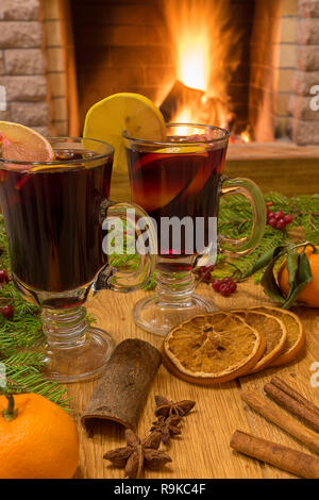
The distance from the camera to the lemon slice at <121, 120> is 577 mm.
Of the glass mug of mulled wine at <185, 215> and the star anise at <138, 454>, the one sitting further away is the glass mug of mulled wine.
Seen from the camera, the dried orange slice at <213, 348> lies at a depth of 532 mm.
Ranking the spot at pixel <179, 245> and the cinnamon stick at <123, 385> by depth, the farther comes out as the spot at pixel <179, 245>.
The z-distance from the camera to the spot at pixel <154, 383> is 521 mm.
